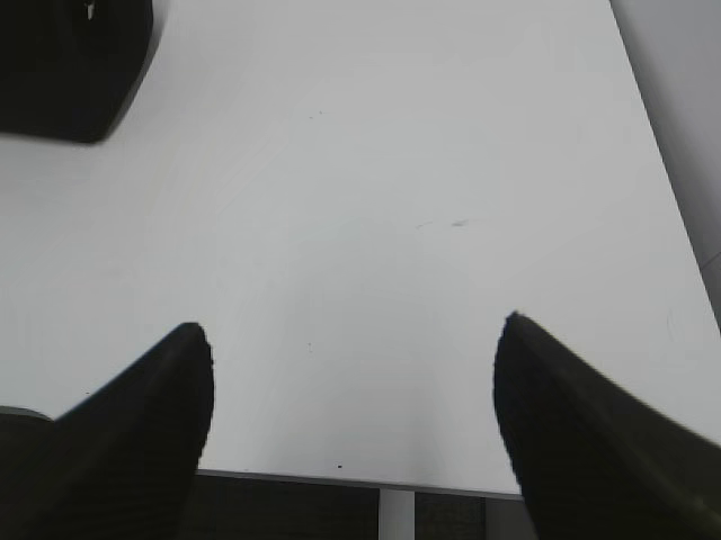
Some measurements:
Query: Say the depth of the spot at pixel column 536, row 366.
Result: 9.8 centimeters.
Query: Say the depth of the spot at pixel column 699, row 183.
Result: 45.2 centimeters.
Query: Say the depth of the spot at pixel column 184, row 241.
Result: 37.6 centimeters.
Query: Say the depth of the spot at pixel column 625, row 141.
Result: 46.4 centimeters.
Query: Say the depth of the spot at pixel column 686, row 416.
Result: 34.1 centimeters.
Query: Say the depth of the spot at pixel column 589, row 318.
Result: 37.1 centimeters.
